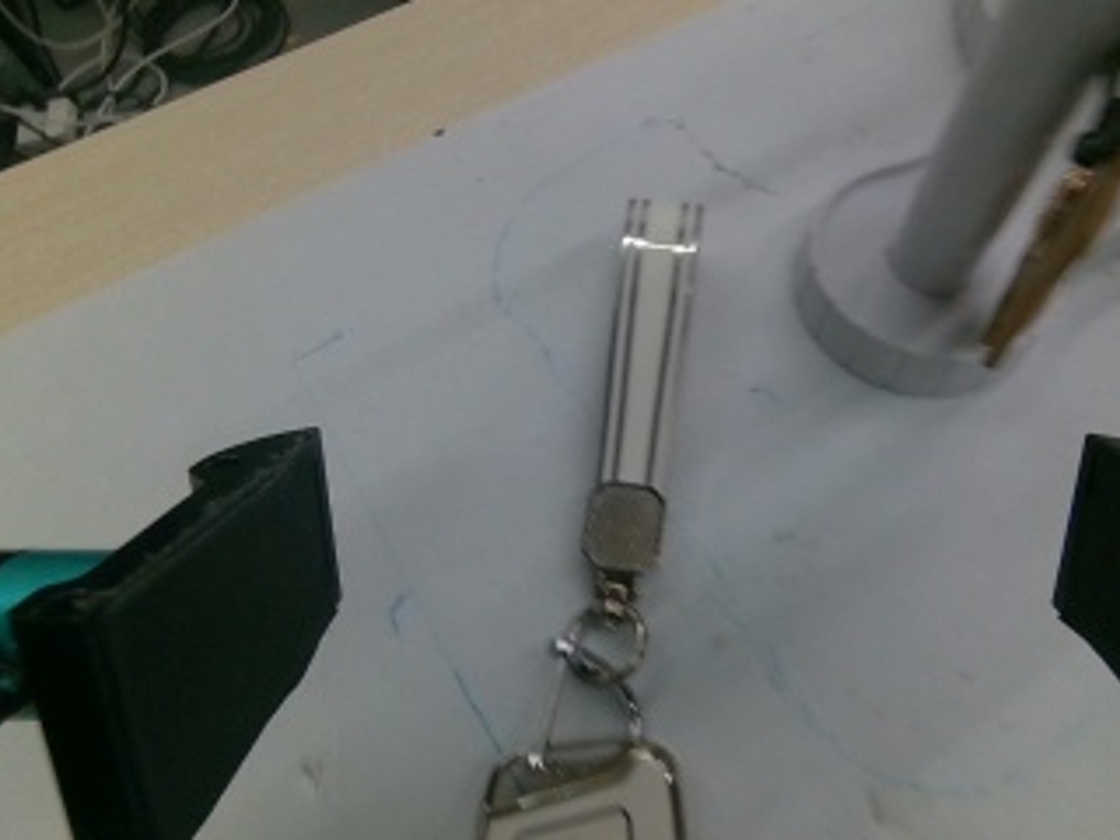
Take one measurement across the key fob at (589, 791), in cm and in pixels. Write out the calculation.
Real size ≈ 3.3 cm
Endpoints: (488, 791), (677, 791)
Apparent size = 677 - 488 = 189 px
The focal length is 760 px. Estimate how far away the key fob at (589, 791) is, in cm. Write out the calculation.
Depth = focal length × real size / apparent size = 760 × 3.3 / 189 = 13.3 cm
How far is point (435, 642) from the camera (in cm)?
15.7
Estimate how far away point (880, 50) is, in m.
0.227
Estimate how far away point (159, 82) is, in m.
1.114
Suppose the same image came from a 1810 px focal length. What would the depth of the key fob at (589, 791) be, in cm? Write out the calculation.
Depth = focal length × real size / apparent size = 1810 × 3.3 / 189 = 31.6 cm
